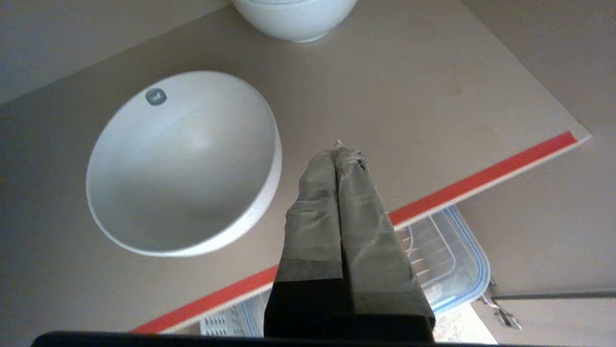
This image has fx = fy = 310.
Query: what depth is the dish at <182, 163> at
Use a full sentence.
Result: In camera coordinates, the dish at <182, 163> has a depth of 0.221 m.
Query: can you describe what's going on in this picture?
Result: a gripper with its fingers wrapped in silvery tape is reaching over a plain flat surface with a red strip along its edge. there's a white bowl to the left and part of another white one at the top. below the edge you can see a clear plastic container with a blue rim.
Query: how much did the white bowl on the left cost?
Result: i can't tell its price from a photo.
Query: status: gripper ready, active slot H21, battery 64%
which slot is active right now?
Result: the active slot is H21.
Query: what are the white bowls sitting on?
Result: a flat greyish-brown surface
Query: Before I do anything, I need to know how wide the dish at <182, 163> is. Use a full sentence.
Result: For the dish at <182, 163>, the width is 0.119 m.
